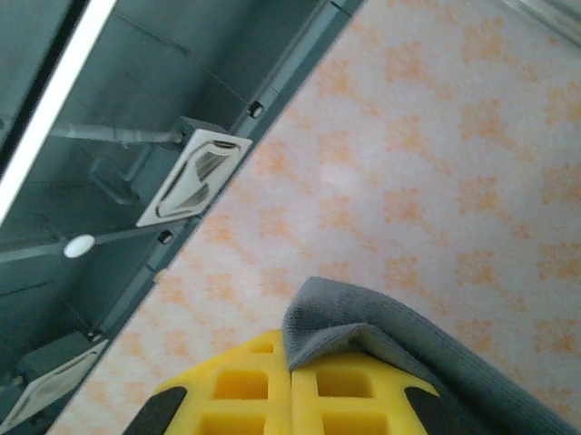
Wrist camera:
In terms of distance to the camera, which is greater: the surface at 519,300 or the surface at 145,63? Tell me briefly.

I think the surface at 145,63.

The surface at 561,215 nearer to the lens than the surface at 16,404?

Yep.

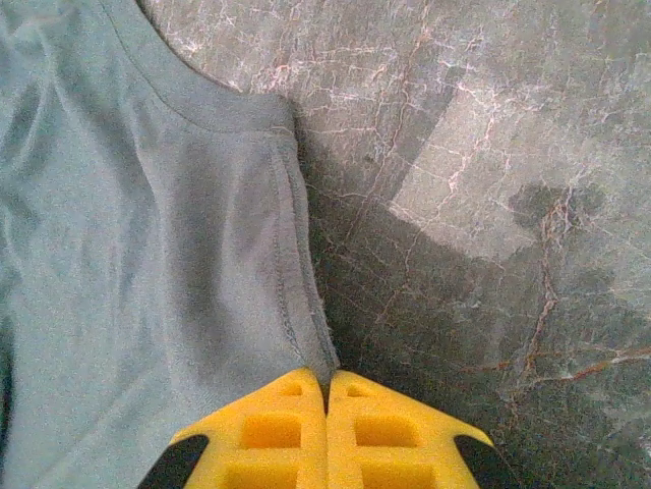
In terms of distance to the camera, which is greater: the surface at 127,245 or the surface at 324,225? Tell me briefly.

I think the surface at 127,245.

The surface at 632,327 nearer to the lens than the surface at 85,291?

Yep.

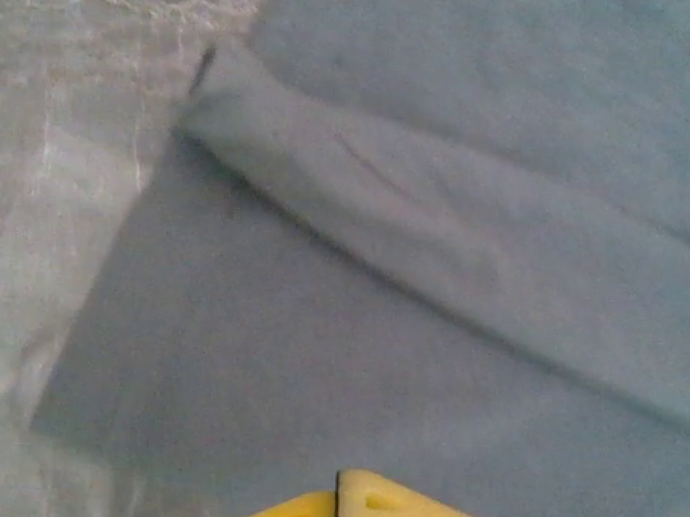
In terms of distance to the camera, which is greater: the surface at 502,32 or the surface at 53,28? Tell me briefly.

I think the surface at 502,32.

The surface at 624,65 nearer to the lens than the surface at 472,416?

Nope.

